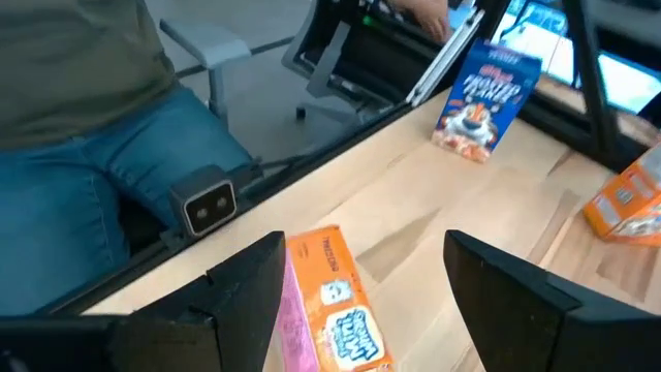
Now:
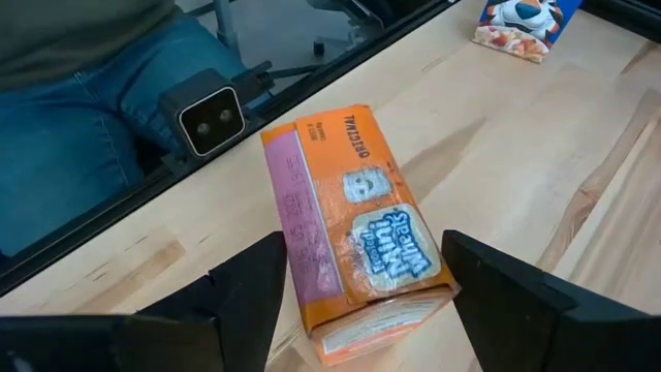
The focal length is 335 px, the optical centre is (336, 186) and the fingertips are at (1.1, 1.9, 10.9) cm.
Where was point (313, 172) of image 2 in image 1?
[300, 281]
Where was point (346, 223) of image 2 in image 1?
[322, 320]
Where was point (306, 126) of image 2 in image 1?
[295, 245]
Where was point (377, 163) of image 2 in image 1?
[344, 275]
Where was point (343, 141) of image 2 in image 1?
[321, 258]
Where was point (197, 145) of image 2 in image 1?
[195, 226]
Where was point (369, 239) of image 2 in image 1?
[337, 332]
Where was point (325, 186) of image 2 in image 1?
[308, 292]
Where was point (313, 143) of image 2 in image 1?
[300, 258]
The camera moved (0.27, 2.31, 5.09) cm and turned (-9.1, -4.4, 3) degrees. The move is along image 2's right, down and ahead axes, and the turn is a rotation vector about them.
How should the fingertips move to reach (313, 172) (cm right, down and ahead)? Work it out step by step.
Same point in image 1: (300, 281)
Lens distortion: small
With the camera's turn undone = (300, 281) rotated by (9.1, 4.4, -3) degrees = (330, 226)
Parallax in y = 226 - 172 = 54 px
Pixels from centre = 226 - 186 = 40 px
Depth = (focal length * move down - pixels from centre * move ahead) / parallax = (335 * 2.31 - 40 * 5.09) / 54 = (773.85 - 203.6) / 54 = 570.25 / 54 = 10.6 cm
Right of the camera = (x - centre x) * depth / focal length = (313 - 336) * 10.6 / 335 = -0.7 cm
Down from the camera = (y - centre y) * depth / focal length = (172 - 186) * 10.6 / 335 = -0.4 cm
Offset = (right, down, depth) - fingertips = (-0.7, -0.4, 10.6) - (1.1, 1.9, 10.9) = (-1.8, -2.3, -0.3) cm
Would the fingertips close on that exact spot? no
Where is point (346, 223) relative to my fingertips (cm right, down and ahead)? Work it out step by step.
Same point in image 1: (322, 320)
Lens distortion: small
With the camera's turn undone = (322, 320) rotated by (9.1, 4.4, -3) degrees = (353, 261)
Parallax in y = 261 - 223 = 38 px
Pixels from centre = 261 - 186 = 75 px
Depth = (focal length * move down - pixels from centre * move ahead) / parallax = (335 * 2.31 - 75 * 5.09) / 38 = (773.85 - 381.75) / 38 = 392.1 / 38 = 10.3 cm
Right of the camera = (x - centre x) * depth / focal length = (346 - 336) * 10.3 / 335 = 0.3 cm
Down from the camera = (y - centre y) * depth / focal length = (223 - 186) * 10.3 / 335 = 1.1 cm
Offset = (right, down, depth) - fingertips = (0.3, 1.1, 10.3) - (1.1, 1.9, 10.9) = (-0.8, -0.8, -0.6) cm
Would the fingertips close on that exact spot? yes
